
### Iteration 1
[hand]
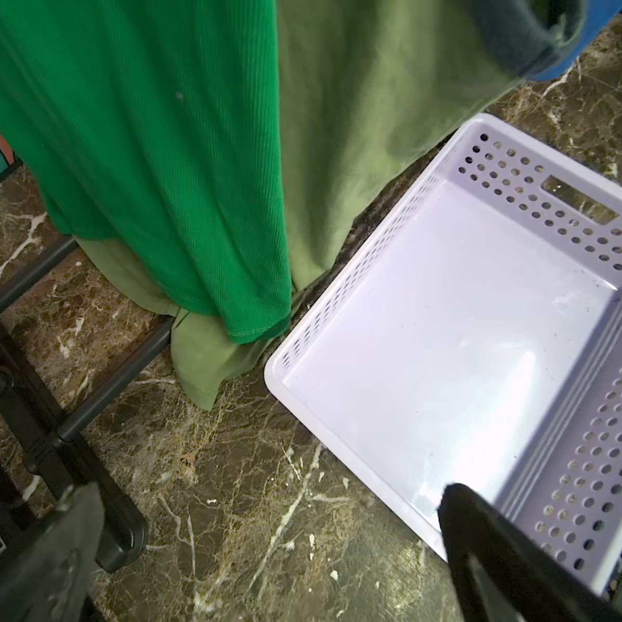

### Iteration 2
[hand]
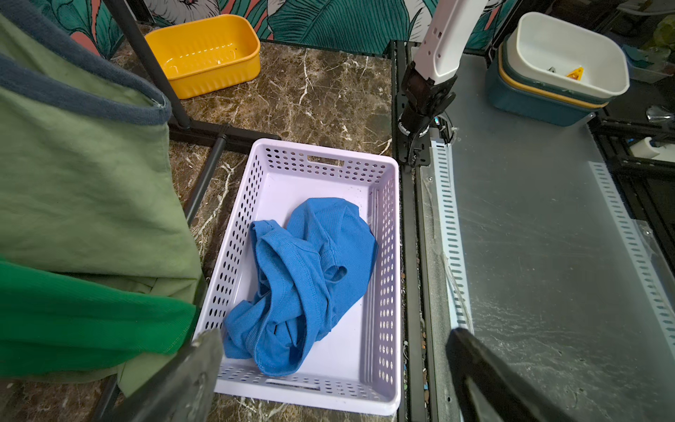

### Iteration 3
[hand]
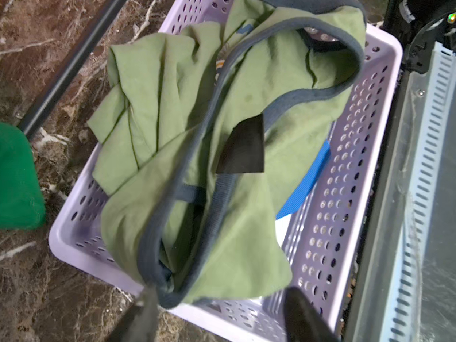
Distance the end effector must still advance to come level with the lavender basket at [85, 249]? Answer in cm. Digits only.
9.4
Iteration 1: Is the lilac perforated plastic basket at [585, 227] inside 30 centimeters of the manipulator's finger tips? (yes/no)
no
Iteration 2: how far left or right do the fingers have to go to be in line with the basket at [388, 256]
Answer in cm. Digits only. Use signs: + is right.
9.0
